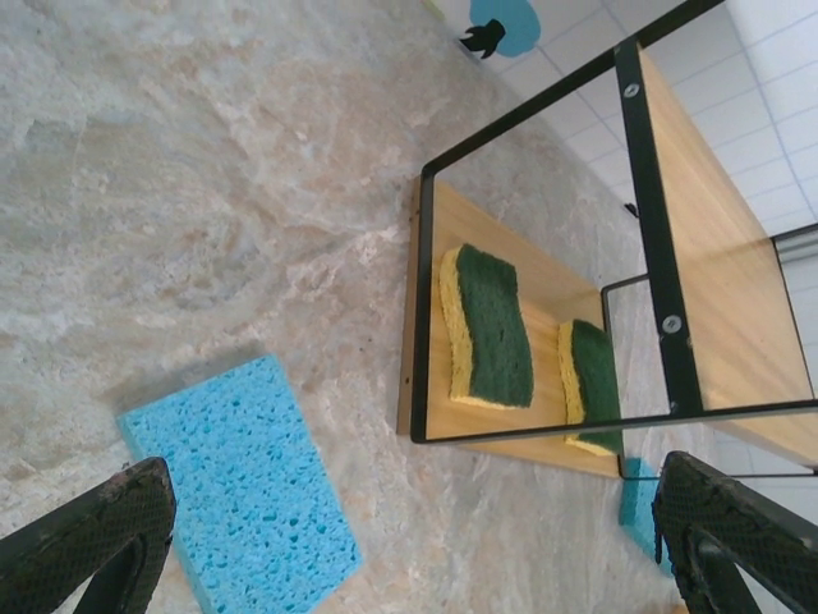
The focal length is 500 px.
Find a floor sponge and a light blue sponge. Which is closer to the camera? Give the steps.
Floor sponge: pixel (492, 370), depth ≈ 34.3 cm
Light blue sponge: pixel (262, 537), depth ≈ 22.7 cm
Depths: 22.7 < 34.3
Closer to the camera: light blue sponge
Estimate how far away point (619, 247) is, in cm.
66.1
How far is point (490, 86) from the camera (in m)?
0.518
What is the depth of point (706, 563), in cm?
8.2
